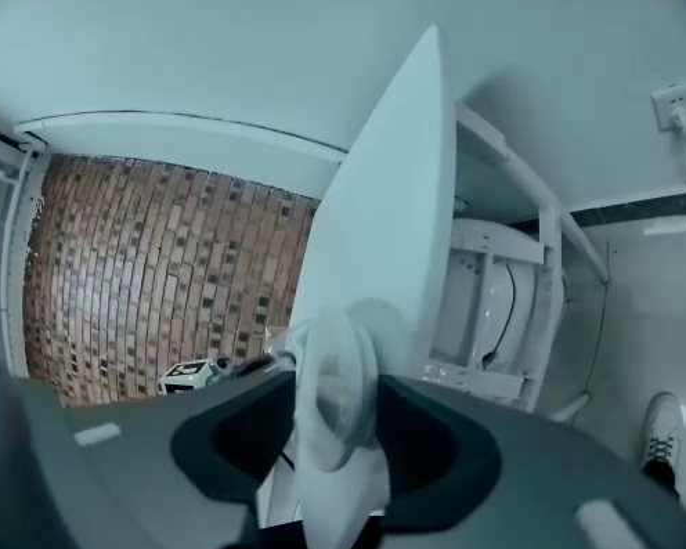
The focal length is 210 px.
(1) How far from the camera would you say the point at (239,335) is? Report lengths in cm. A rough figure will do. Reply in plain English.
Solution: From where the picture was taken, the point at (239,335) is about 87 centimeters away.
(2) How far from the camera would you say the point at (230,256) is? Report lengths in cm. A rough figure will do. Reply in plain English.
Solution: From where the picture was taken, the point at (230,256) is about 86 centimeters away.
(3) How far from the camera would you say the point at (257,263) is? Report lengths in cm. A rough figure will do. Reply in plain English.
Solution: From where the picture was taken, the point at (257,263) is about 89 centimeters away.
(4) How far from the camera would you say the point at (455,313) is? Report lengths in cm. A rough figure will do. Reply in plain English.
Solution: From where the picture was taken, the point at (455,313) is about 26 centimeters away.
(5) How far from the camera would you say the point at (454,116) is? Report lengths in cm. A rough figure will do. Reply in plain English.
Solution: From where the picture was taken, the point at (454,116) is about 12 centimeters away.
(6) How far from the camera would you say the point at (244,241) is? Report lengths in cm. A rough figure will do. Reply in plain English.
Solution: From where the picture was taken, the point at (244,241) is about 87 centimeters away.
